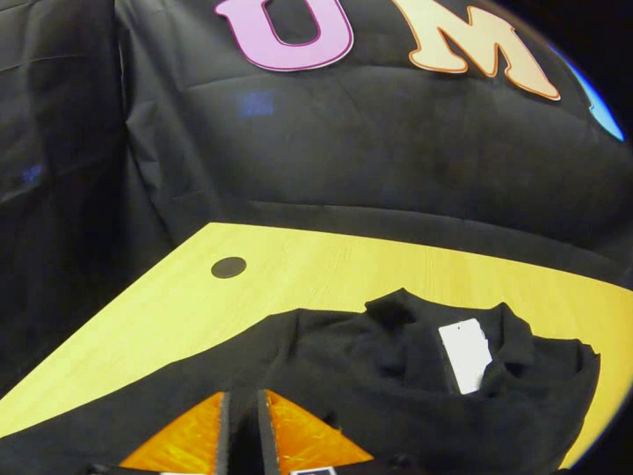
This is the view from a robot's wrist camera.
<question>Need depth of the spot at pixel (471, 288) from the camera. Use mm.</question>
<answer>approximately 342 mm</answer>
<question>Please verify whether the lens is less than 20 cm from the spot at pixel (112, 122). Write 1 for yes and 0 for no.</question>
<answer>0</answer>
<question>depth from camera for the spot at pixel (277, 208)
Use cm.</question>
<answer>approximately 69.6 cm</answer>
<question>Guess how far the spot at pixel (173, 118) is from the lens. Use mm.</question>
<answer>approximately 647 mm</answer>
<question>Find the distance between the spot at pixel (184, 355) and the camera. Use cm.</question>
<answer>approximately 24.2 cm</answer>
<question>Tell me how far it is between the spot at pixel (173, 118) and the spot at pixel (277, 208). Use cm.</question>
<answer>approximately 39.1 cm</answer>
